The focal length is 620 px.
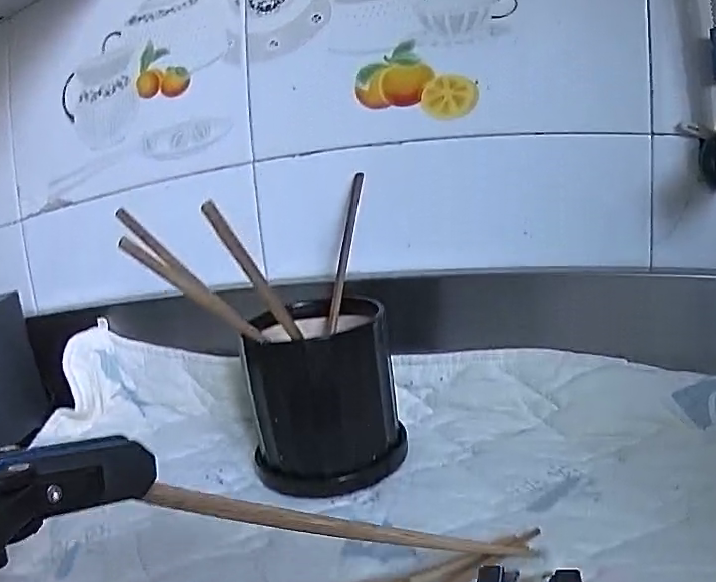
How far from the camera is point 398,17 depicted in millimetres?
471

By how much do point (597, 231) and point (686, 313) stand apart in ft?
0.312

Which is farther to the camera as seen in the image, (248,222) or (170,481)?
(248,222)

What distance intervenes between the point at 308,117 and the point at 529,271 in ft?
0.747

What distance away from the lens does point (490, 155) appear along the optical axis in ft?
1.554

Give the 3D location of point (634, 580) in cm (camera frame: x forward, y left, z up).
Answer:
(26.1, -13.6, -14.5)

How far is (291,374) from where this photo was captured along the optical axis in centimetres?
38.7

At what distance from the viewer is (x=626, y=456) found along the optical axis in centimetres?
37.9

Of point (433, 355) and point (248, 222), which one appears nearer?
point (433, 355)

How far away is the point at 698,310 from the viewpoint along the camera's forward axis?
415 millimetres

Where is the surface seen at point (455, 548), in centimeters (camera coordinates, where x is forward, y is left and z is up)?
(31.9, -5.1, -14.3)

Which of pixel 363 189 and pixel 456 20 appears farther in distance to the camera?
pixel 363 189

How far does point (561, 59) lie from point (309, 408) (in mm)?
317

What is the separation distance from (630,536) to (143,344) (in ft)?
1.558

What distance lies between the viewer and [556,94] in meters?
0.445

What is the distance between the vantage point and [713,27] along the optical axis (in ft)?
1.186

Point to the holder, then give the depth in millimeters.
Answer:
(325, 402), 390 millimeters

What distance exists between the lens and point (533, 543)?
311 millimetres
